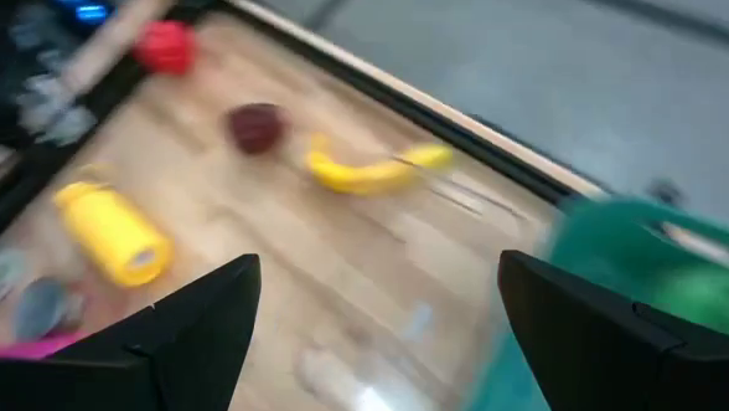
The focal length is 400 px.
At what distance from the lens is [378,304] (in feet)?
1.448

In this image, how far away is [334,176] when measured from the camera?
0.472 m

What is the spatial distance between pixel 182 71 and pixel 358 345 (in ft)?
1.632

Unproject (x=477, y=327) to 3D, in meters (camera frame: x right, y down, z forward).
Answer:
(0.114, 0.122, 0.410)

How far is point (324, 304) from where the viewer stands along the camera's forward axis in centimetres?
45.6

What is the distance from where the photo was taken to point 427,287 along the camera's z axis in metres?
0.435

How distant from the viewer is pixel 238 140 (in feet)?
1.682

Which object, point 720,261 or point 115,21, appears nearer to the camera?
point 720,261

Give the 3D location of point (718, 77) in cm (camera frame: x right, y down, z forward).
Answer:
(107.3, -38.7, 125.0)

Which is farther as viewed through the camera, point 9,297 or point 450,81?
point 450,81

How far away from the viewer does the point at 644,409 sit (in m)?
0.064

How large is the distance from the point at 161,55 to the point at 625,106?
4.336 feet

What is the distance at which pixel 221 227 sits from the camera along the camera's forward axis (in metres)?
0.524

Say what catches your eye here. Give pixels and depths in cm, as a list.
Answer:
- banana [371,168]: 46.3 cm
- yellow bottle [113,234]: 47.9 cm
- dark plum [254,126]: 50.7 cm

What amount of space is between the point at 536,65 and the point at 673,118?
0.441 m

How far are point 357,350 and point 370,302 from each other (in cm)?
5.2

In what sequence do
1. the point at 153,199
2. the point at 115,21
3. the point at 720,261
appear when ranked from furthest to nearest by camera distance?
the point at 115,21 > the point at 153,199 > the point at 720,261

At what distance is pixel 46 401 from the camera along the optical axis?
0.129ft
